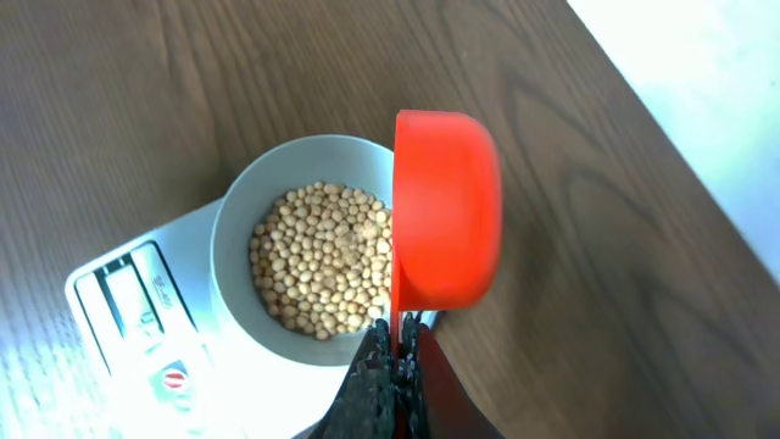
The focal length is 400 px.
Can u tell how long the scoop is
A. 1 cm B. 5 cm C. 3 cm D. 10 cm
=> B
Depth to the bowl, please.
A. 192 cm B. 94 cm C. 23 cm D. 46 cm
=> C
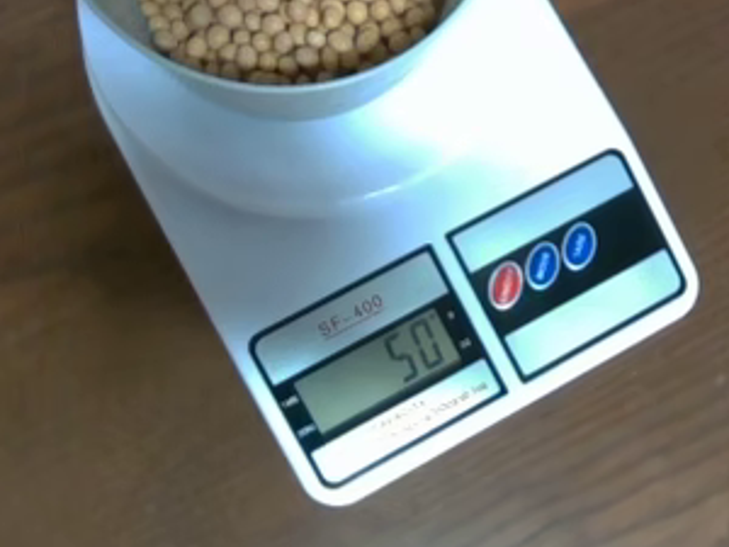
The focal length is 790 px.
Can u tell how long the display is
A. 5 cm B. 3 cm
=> A
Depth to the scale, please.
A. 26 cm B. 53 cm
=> A
